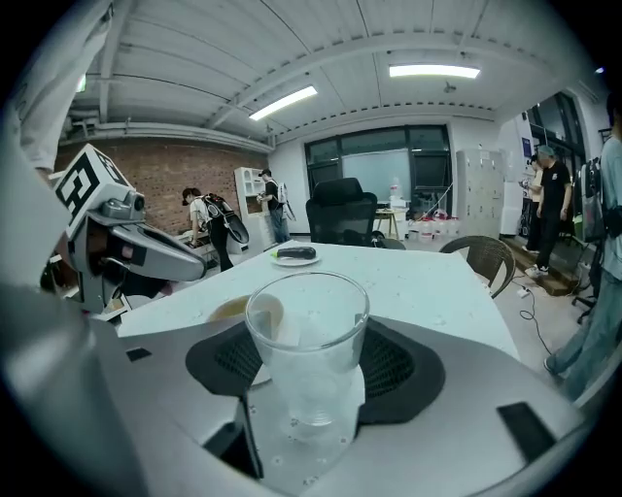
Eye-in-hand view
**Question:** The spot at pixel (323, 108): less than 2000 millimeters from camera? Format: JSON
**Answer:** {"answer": false}

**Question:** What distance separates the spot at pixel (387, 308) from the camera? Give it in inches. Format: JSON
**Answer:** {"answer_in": 9.6}

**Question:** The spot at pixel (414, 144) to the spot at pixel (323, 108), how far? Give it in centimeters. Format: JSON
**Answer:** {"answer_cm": 217.6}

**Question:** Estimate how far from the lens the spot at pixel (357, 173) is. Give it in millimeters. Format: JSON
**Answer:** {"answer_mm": 3389}

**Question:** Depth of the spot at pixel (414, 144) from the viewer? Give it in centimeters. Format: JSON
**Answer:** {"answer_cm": 258.2}

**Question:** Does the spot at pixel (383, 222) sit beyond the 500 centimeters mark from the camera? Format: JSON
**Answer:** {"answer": false}

